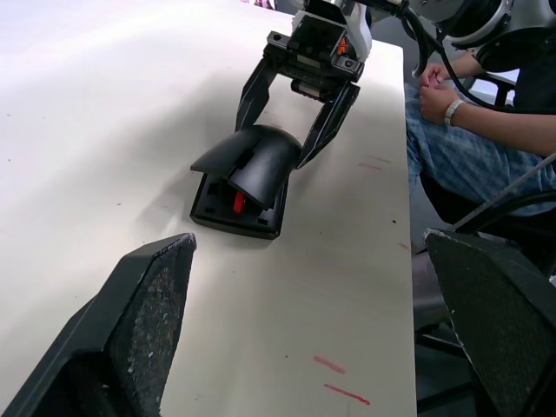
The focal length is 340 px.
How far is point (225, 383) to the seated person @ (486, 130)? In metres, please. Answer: 0.891
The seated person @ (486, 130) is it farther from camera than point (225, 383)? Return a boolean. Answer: true
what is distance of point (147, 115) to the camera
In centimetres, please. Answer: 29.7
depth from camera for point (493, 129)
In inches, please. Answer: 31.9
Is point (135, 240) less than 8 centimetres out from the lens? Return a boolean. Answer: false
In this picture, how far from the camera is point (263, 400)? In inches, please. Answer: 5.8
